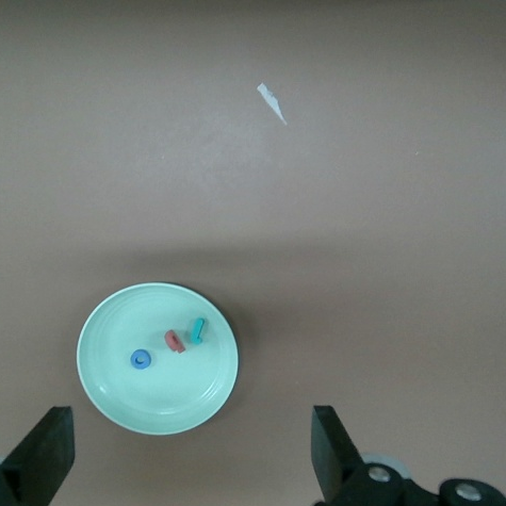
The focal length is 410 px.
tcp to the mint-green plate near (165, 398) along the approach axis, how far
No need to be exact. Reply in plain English.
Answer: For the fingertips to be even with the mint-green plate near (165, 398), the arm must advance 36 cm.
Should the TCP slide left or right to align with the mint-green plate near (165, 398)? Reply in plain English.
Answer: In this image, the mint-green plate near (165, 398) sits on the gripper's left.
